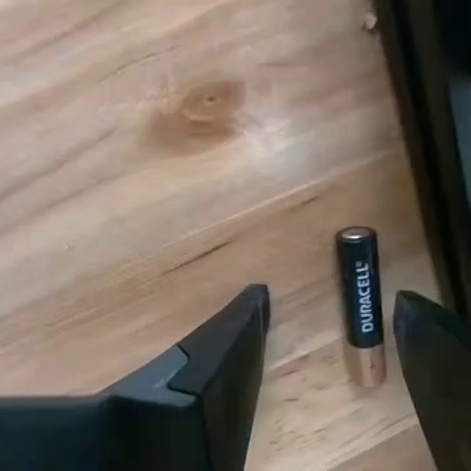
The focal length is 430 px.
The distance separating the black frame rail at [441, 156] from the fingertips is 4.5 cm.
